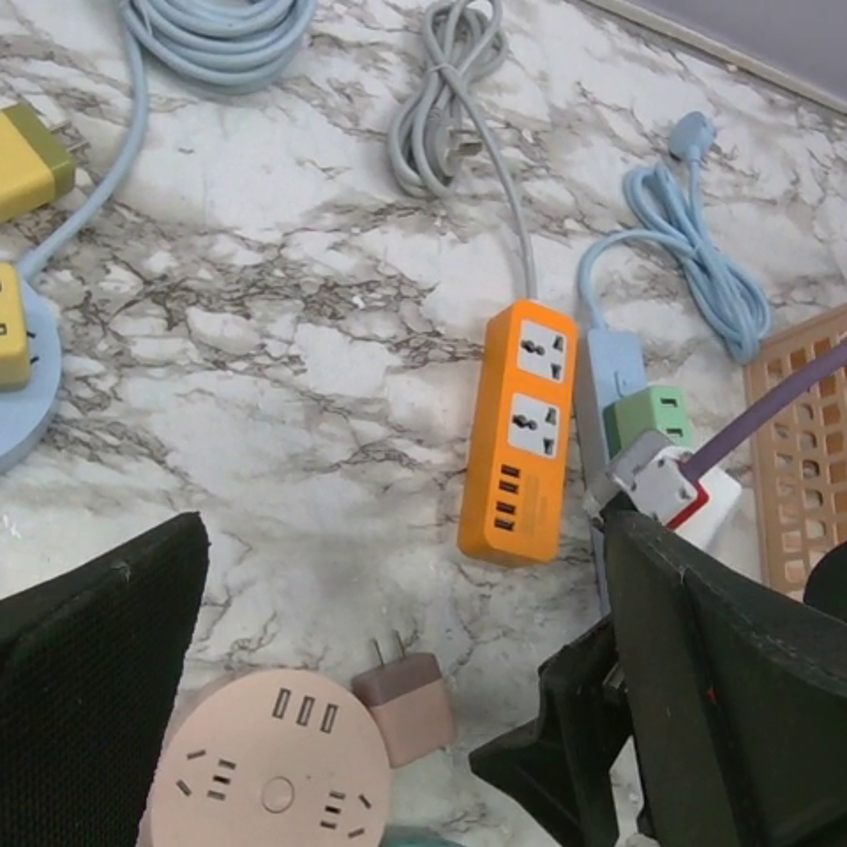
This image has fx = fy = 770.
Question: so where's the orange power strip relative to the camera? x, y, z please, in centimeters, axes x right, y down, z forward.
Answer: (4.6, -1.0, 44.9)

